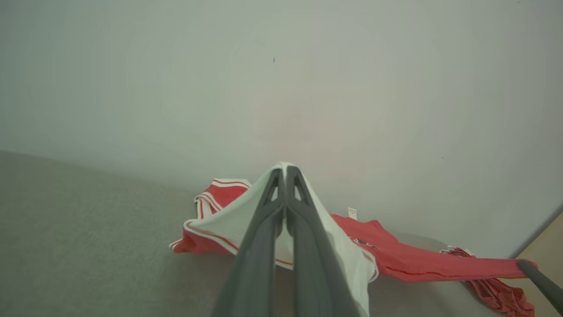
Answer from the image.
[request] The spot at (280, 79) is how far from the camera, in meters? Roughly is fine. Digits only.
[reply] 0.45
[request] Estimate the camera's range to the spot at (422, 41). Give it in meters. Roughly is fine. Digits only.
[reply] 0.47
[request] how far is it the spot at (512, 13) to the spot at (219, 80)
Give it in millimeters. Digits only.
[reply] 715
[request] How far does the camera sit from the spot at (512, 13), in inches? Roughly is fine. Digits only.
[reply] 19
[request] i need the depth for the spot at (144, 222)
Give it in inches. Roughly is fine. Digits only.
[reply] 10
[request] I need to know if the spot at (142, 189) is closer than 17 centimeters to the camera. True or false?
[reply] False.
